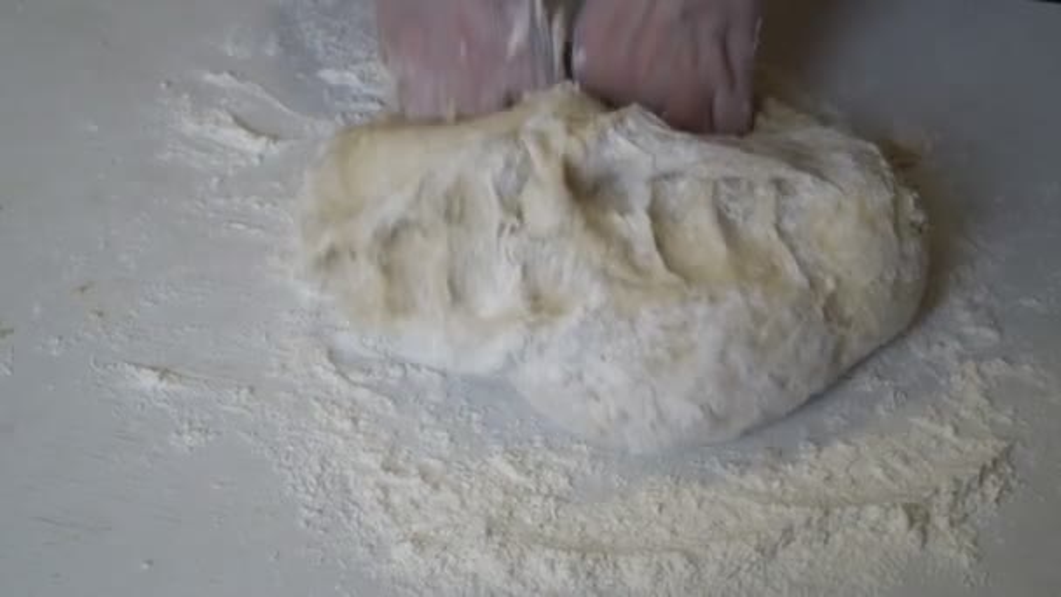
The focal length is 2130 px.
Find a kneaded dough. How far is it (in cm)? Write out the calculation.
Pixel: (622, 259)
Endpoints: (302, 233), (920, 285)
Apparent size = sqrt((920 - 302)**2 + (285 - 233)**2) = 620 px
Physical size ~ 31.0 cm
Depth = focal length * physical size / apparent size = 2130 * 31.0 / 620 = 106.5 cm
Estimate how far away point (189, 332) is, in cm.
111.9
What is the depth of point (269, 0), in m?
1.347
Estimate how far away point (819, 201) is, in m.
1.071
